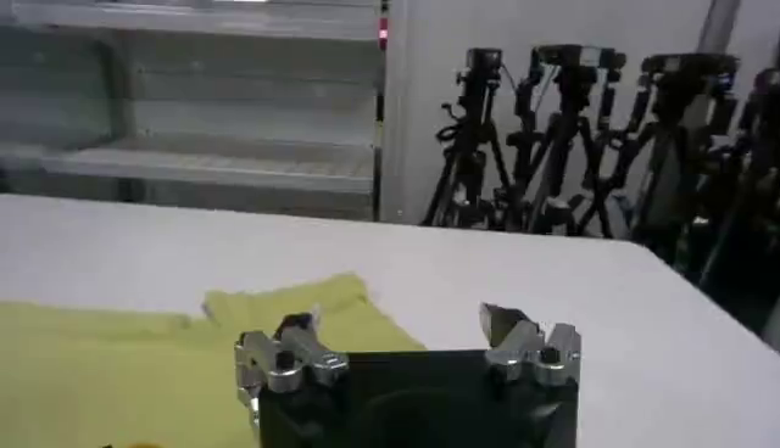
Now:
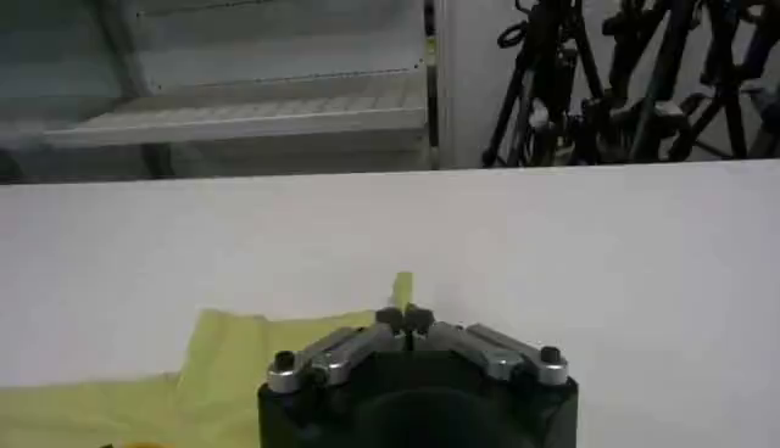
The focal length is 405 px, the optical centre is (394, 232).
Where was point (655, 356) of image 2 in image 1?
[447, 315]
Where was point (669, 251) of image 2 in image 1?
[479, 276]
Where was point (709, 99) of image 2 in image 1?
[589, 200]
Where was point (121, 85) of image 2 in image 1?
[112, 125]
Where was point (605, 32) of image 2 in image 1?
[508, 143]
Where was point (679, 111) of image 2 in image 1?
[566, 205]
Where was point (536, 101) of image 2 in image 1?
[461, 185]
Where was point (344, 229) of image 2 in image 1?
[300, 250]
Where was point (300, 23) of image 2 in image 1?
[280, 98]
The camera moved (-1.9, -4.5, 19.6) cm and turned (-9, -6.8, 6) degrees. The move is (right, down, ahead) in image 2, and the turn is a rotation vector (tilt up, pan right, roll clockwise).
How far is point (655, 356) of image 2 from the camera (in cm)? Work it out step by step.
In image 1: (447, 315)
Lens distortion: small
With the camera's turn undone = (447, 315) rotated by (9, 6.8, -6) degrees = (501, 243)
Shift in x = 501 − 655 = -154 px
Pixels from centre = 501 − 394 = 107 px
Depth = (focal length × move right − pixels from centre × move ahead) ÷ shift = (405 × (-1.9) − 107 × 19.6) ÷ (-154) = (-769.5 − 2097.2) ÷ (-154) = -2866.7 ÷ (-154) = 18.6 cm
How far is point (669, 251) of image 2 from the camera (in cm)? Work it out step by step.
In image 1: (479, 276)
Lens distortion: small
With the camera's turn undone = (479, 276) rotated by (9, 6.8, -6) degrees = (531, 201)
Shift in x = 531 − 669 = -138 px
Pixels from centre = 531 − 394 = 137 px
Depth = (focal length × move right − pixels from centre × move ahead) ÷ shift = (405 × (-1.9) − 137 × 19.6) ÷ (-138) = (-769.5 − 2685.2) ÷ (-138) = -3454.7 ÷ (-138) = 25.0 cm
